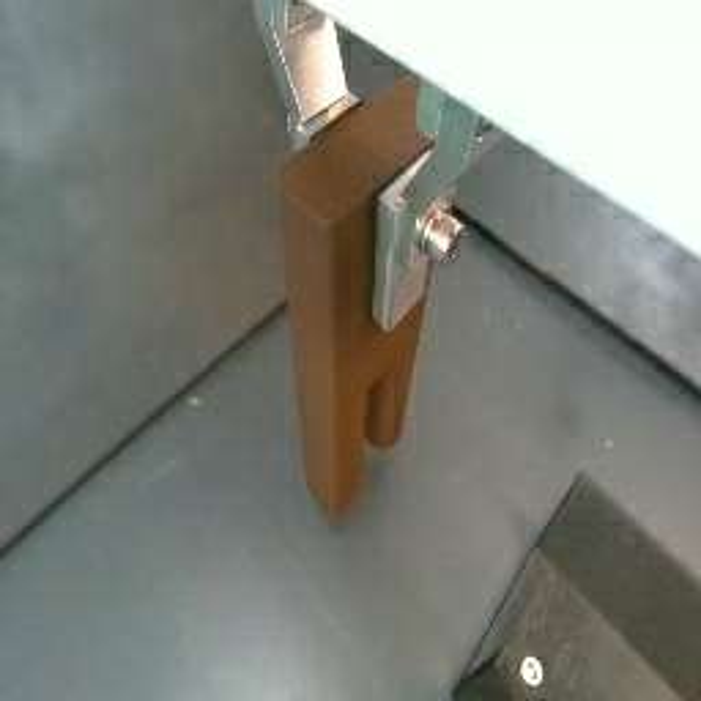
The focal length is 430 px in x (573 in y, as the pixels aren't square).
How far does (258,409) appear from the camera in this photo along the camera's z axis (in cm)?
28.7

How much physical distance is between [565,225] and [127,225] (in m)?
0.312

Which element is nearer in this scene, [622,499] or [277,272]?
[622,499]

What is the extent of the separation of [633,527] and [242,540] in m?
0.208

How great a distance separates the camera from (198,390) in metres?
0.293

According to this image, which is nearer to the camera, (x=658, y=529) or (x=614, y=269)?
(x=658, y=529)

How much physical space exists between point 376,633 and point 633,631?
0.426 ft

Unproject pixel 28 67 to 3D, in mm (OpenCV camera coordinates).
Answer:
(-174, -118, 236)

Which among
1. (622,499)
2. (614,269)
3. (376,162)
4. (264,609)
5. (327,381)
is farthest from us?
(614,269)

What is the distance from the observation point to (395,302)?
0.470ft

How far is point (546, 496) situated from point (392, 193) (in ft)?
0.667

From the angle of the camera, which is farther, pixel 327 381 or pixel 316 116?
pixel 327 381

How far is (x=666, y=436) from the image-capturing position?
0.277 metres

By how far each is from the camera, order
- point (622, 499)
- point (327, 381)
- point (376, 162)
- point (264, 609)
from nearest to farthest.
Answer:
point (376, 162) → point (327, 381) → point (264, 609) → point (622, 499)

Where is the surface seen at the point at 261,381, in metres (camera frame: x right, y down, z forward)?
(-0.056, 0.016, 0.297)

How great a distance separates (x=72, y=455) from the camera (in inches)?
9.94

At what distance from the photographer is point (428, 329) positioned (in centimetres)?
31.8

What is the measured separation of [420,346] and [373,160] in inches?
7.67

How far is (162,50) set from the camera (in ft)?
0.886

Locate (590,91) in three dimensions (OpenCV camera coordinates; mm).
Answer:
(36, -28, 62)

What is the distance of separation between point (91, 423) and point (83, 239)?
83mm

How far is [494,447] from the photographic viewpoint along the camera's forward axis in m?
0.274

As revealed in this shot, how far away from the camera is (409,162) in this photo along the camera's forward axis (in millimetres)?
125
